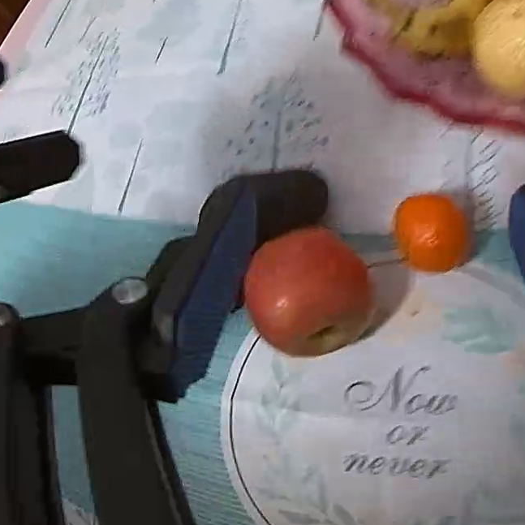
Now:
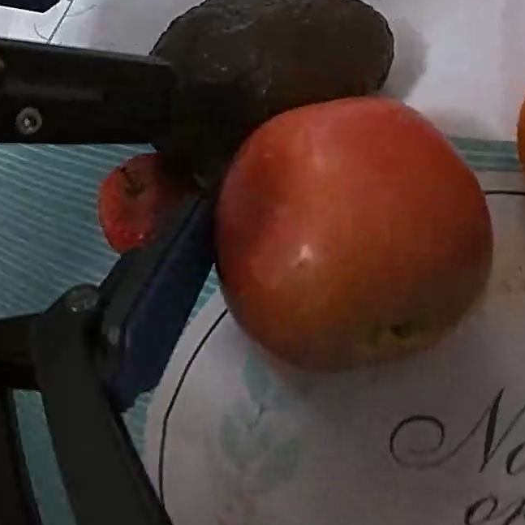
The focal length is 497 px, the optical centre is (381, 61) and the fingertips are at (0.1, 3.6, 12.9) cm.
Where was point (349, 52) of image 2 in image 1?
[301, 201]
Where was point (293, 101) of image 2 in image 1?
[275, 231]
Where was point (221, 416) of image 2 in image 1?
[261, 391]
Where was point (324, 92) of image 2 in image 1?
[292, 223]
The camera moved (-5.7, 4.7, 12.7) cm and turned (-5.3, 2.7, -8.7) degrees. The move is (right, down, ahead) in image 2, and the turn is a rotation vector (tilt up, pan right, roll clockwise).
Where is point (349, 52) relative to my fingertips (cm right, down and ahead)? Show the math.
In image 1: (301, 201)
Lens distortion: small
Corrected for the turn = (301, 201) rotated by (5.3, -2.7, 8.7) degrees = (262, 139)
Shift in x = 262 - 349 = -87 px
Pixels from centre = 262 - 381 = -119 px
Depth = (focal length * move right - pixels from centre * move ahead) / shift = (497 * (-5.7) - (-119) * 12.7) / (-87) = (-2832.9 - (-1511.3)) / (-87) = -1321.6 / (-87) = 15.2 cm
Right of the camera = (x - centre x) * depth / focal length = (349 - 381) * 15.2 / 497 = -1.0 cm
Down from the camera = (y - centre y) * depth / focal length = (52 - 61) * 15.2 / 497 = -0.3 cm
From the fingertips = (right, down, depth) - fingertips = (-1.0, -0.3, 15.2) - (0.1, 3.6, 12.9) = (-1.1, -3.9, 2.3) cm
Between the fingers? no
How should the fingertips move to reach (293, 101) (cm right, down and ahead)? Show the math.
In image 1: (275, 231)
Lens distortion: too large to triangulate
Depth ≈ 13.1 cm
Right of the camera = (x - centre x) * depth / focal length = (293 - 381) * 13.1 / 497 = -2.3 cm
Down from the camera = (y - centre y) * depth / focal length = (101 - 61) * 13.1 / 497 = 1.1 cm
From the fingertips = (right, down, depth) - fingertips = (-2.3, 1.1, 13.1) - (0.1, 3.6, 12.9) = (-2.4, -2.5, 0.2) cm
Between the fingers? no
